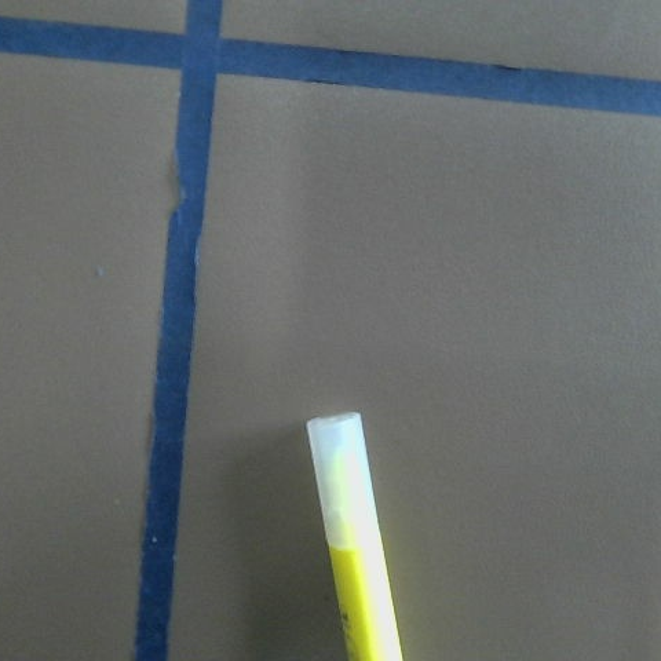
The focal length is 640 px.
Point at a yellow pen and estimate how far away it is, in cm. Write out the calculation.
Location: (338, 448)
Edges: (328, 544), (379, 535)
Apparent size = √((379 − 328)² + (544 − 535)²) = 52 px
Physical size ≈ 1.5 cm
Depth = focal length × physical size / apparent size = 640 × 1.5 / 52 = 18.5 cm
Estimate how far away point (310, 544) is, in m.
0.19
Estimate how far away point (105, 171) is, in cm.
18.5
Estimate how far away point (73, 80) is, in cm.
18.4
